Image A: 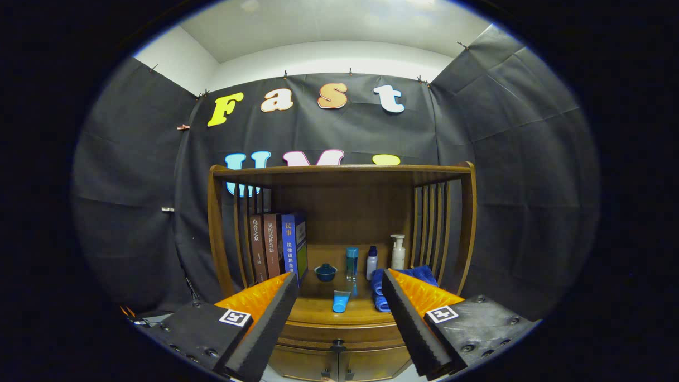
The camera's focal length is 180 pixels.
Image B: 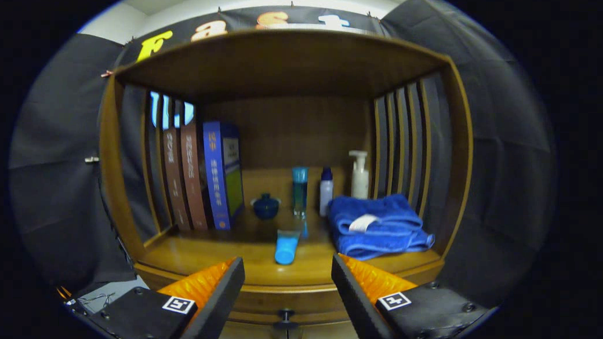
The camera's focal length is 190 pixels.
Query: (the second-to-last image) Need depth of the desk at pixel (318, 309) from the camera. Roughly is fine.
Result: 363 mm
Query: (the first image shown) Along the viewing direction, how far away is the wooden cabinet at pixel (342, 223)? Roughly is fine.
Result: 691 mm
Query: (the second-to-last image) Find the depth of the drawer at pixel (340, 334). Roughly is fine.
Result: 273 mm
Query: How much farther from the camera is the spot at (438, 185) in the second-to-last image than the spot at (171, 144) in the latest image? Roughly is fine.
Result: 128 mm
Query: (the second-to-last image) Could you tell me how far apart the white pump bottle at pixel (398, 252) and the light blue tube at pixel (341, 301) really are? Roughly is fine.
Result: 279 mm
